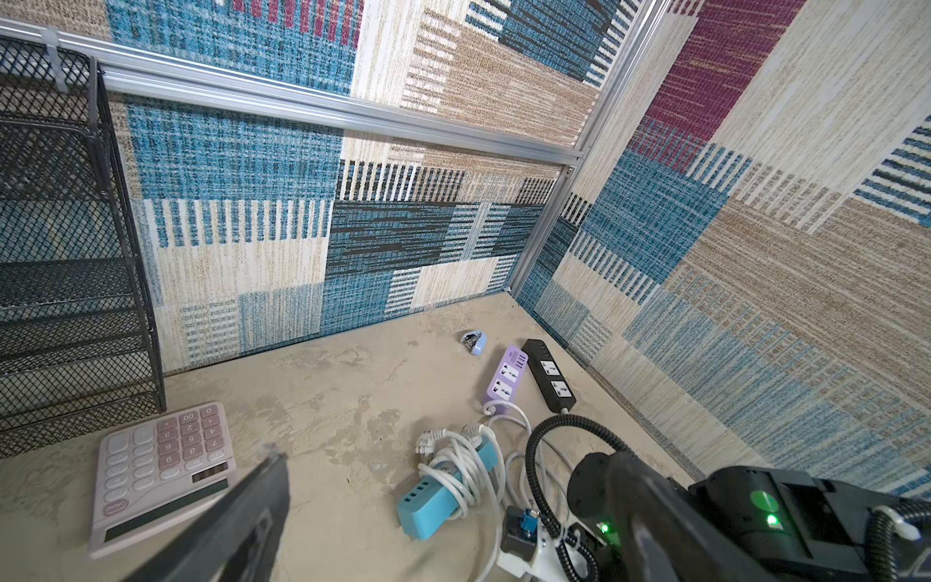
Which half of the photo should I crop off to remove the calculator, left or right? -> left
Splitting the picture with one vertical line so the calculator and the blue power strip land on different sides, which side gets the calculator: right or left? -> left
